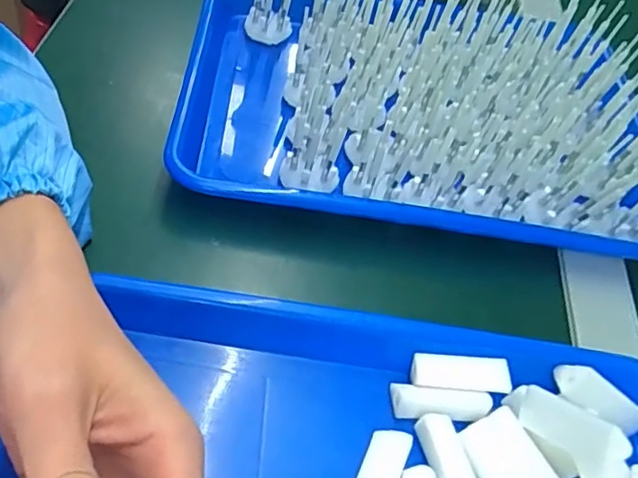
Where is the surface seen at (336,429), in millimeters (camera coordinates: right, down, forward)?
(7, 95, 297)

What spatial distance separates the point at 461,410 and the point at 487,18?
30.2 centimetres

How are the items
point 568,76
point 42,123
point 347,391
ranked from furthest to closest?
point 568,76 > point 347,391 > point 42,123

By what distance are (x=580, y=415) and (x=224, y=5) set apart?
1.322ft

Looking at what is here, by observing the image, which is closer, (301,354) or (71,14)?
(301,354)

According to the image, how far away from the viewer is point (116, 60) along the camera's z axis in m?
0.605

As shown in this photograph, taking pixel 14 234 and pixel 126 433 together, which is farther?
pixel 14 234

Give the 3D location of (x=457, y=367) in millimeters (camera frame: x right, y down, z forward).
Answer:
(68, 67, 320)

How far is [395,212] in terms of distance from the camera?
377 mm

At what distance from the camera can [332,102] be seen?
454 mm

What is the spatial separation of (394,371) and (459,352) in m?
0.034

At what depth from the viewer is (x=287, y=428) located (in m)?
0.292

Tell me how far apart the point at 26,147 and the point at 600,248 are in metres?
0.342

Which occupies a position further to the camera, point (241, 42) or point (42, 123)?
point (241, 42)

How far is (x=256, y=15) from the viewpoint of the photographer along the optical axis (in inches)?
18.88

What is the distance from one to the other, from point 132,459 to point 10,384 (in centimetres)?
4.9

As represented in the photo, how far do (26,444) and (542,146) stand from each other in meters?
0.373

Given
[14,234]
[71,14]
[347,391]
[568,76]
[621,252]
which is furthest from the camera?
[71,14]

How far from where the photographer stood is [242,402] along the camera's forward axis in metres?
0.295

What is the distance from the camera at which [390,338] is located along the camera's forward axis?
0.316 m

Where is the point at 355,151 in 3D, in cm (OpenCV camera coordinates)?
(2.2, -6.0, 42.0)

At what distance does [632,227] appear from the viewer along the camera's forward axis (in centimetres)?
41.4

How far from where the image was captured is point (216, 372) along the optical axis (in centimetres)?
30.1
